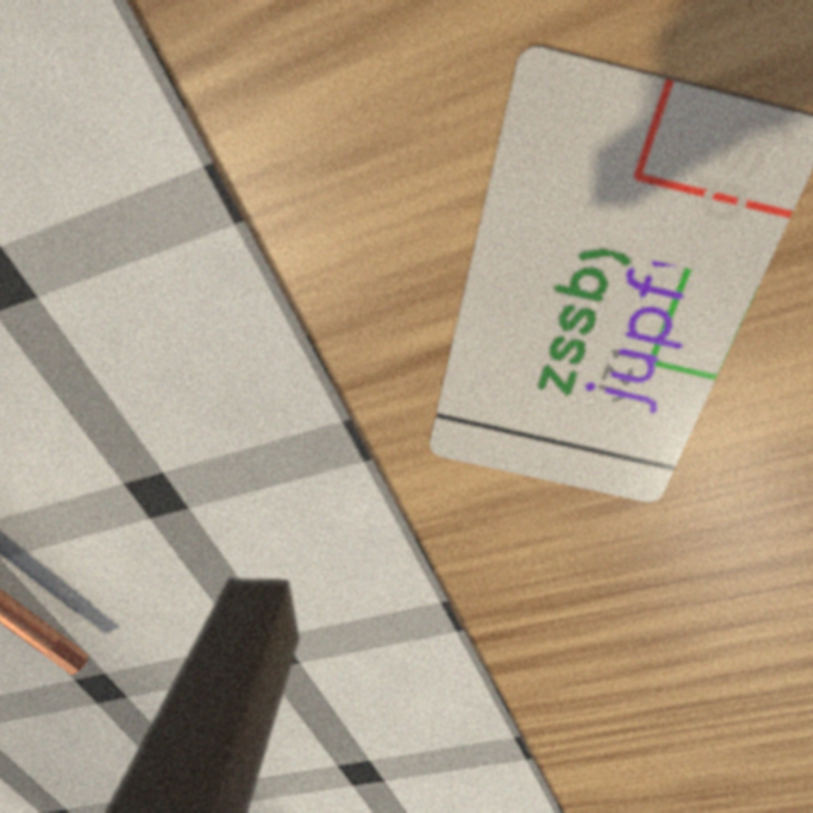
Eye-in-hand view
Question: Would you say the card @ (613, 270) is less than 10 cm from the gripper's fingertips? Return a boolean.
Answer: True

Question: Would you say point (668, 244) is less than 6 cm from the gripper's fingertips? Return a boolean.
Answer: False

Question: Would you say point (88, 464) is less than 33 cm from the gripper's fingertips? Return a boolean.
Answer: True

